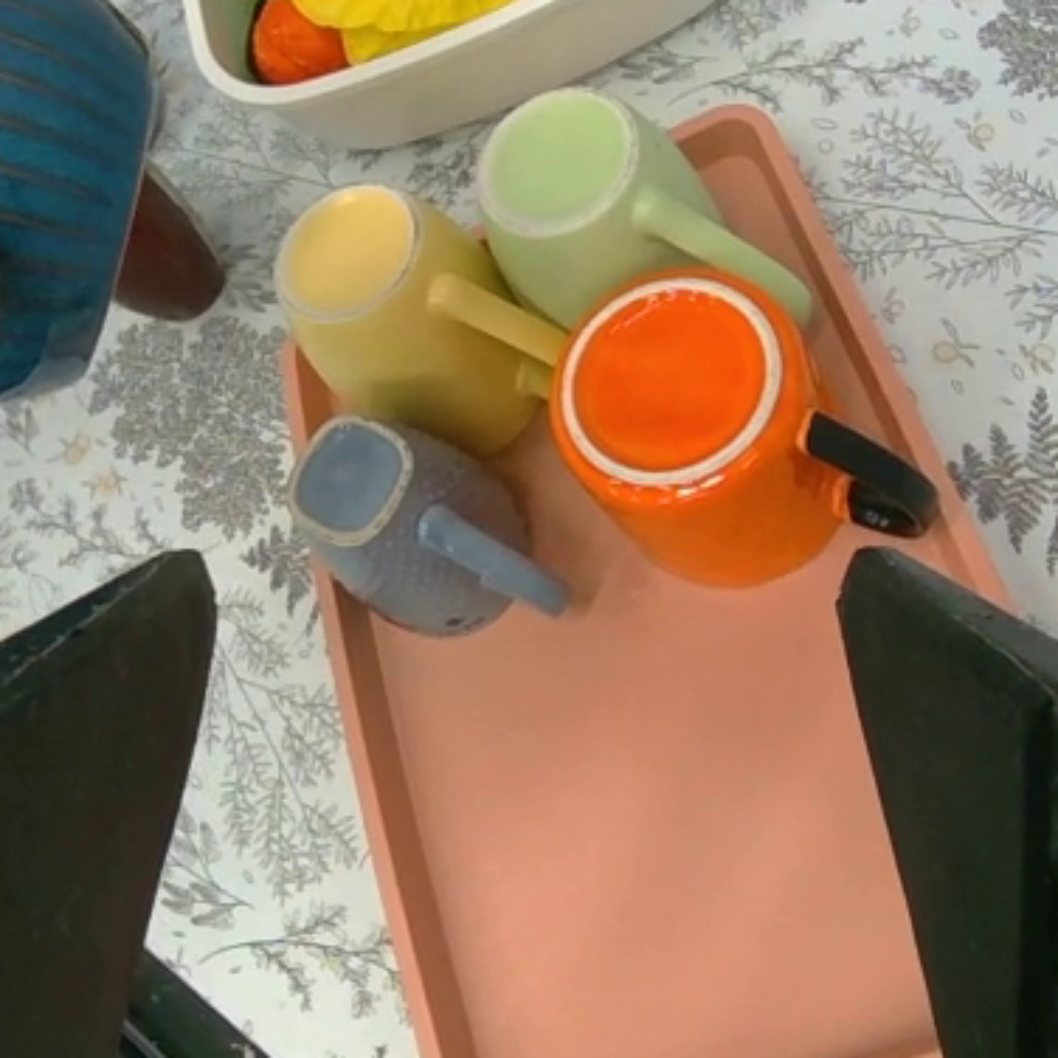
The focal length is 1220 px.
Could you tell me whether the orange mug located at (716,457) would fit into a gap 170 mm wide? yes
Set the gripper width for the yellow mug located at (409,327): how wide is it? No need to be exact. about 71 mm
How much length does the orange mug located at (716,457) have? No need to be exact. about 113 mm
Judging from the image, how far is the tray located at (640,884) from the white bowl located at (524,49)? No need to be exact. about 334 mm
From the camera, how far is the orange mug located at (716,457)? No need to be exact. about 360 mm
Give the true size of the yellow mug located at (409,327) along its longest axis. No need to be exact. about 117 mm
